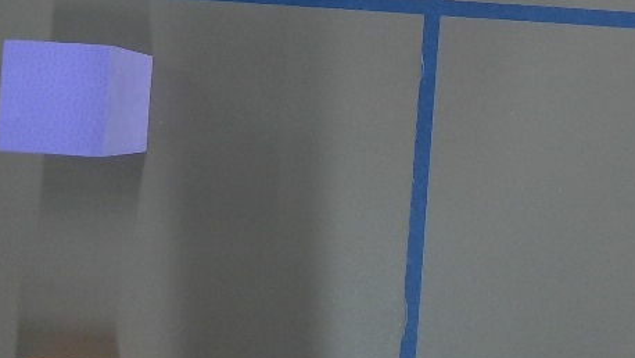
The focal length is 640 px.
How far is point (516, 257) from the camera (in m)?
0.40
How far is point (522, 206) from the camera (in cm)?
39.8
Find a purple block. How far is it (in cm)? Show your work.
Pixel: (75, 100)
Edges: (70, 154), (78, 43)
Size in pixels = √((78 - 70)² + (154 - 43)²) = 111 px
True size ≈ 6.0 cm
Distance from the camera = focal length × true size / size in pixels = 640 × 6.0 / 111 = 34.6 cm
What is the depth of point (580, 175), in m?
0.40
